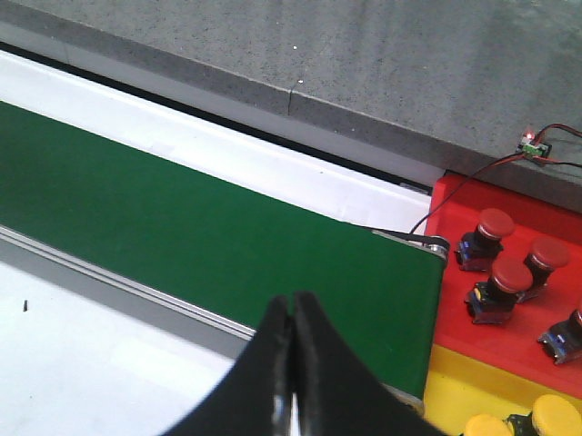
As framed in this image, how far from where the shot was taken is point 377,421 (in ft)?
0.206

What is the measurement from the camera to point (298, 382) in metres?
0.091

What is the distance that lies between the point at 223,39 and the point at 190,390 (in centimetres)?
46.2

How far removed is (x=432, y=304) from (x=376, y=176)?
0.826 feet

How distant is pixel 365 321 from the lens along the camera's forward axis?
0.392 m

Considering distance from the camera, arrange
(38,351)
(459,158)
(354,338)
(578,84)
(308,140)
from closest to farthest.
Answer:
(354,338)
(38,351)
(459,158)
(308,140)
(578,84)

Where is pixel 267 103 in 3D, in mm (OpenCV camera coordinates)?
(-27, -138, 591)

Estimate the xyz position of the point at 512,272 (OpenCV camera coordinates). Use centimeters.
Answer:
(21.7, 6.2, 43.6)

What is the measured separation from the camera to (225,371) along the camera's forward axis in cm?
41.8

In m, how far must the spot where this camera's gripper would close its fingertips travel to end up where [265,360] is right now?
0.036

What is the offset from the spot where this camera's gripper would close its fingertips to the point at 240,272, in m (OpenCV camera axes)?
(-0.046, 0.028, 0.292)

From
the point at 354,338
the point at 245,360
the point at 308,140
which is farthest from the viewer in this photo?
the point at 308,140

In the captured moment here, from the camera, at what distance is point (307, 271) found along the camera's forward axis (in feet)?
1.373

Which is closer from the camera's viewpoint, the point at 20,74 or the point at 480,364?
the point at 480,364

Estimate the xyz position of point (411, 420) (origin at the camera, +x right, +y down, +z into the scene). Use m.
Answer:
(0.017, 0.030, 0.063)

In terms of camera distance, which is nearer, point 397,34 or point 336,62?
point 336,62

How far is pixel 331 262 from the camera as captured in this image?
1.407ft

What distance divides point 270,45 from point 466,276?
40.4 centimetres

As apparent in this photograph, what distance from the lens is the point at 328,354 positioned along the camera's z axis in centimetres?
8.2

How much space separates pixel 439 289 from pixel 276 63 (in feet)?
1.197

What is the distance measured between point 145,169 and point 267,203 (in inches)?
5.40

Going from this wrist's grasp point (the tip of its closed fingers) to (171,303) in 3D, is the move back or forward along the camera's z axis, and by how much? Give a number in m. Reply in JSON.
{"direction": "forward", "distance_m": 0.272}

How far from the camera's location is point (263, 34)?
0.659 meters

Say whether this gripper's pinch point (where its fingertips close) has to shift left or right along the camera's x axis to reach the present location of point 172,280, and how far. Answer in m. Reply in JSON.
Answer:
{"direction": "left", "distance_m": 0.104}

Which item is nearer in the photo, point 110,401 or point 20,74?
point 110,401

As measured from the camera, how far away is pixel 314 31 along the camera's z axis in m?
0.685

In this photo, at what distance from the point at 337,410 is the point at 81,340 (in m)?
0.416
